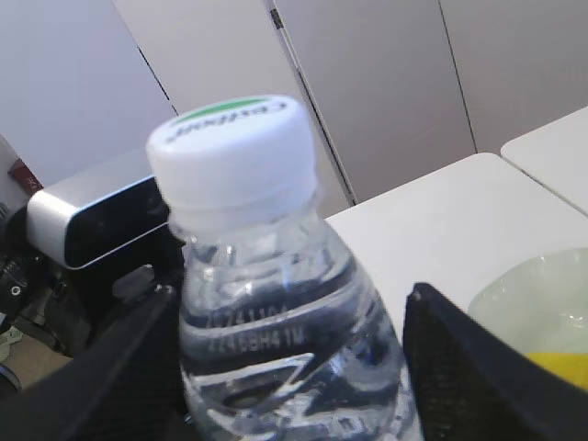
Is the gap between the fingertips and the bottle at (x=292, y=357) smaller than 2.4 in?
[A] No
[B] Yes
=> [B]
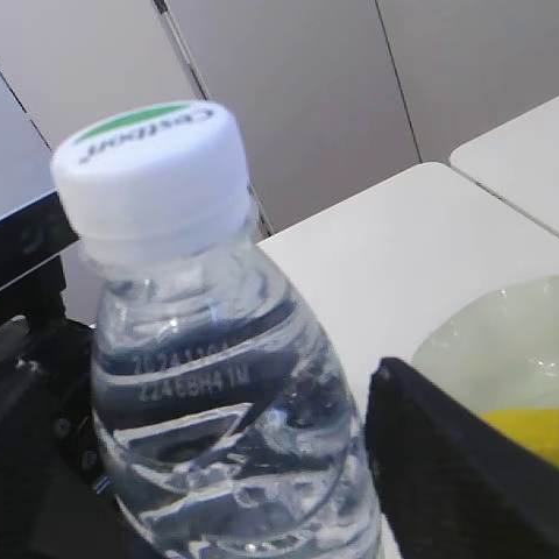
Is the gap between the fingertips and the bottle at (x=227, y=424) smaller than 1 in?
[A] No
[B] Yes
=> [B]
